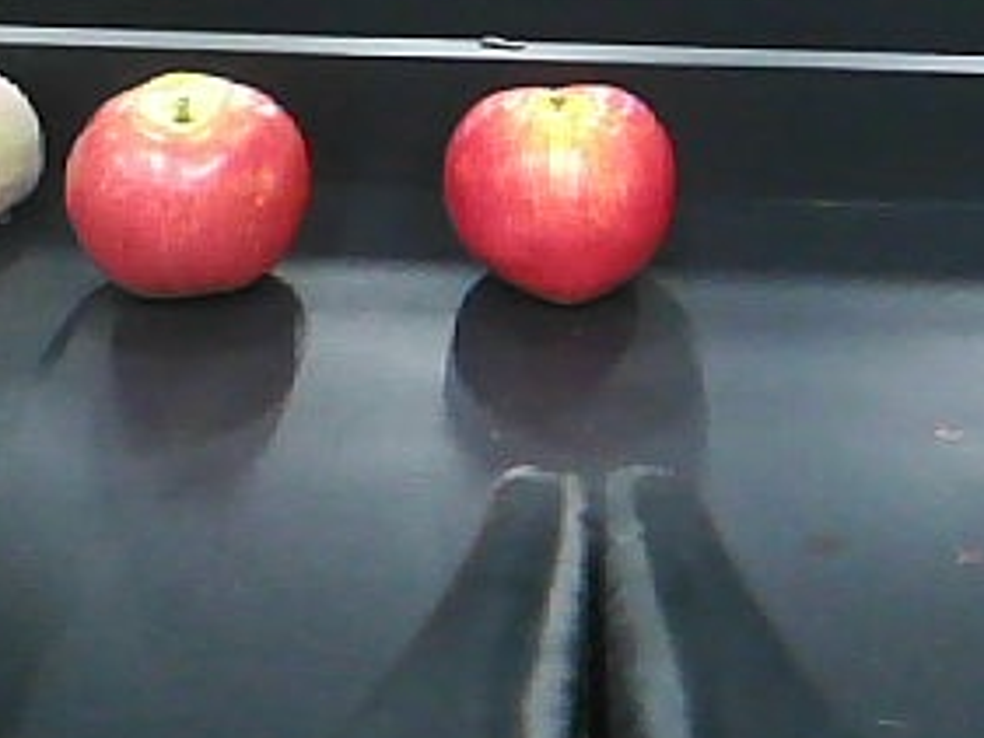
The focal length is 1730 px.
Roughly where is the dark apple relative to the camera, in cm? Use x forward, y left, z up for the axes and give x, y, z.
69.3, 15.7, -0.1
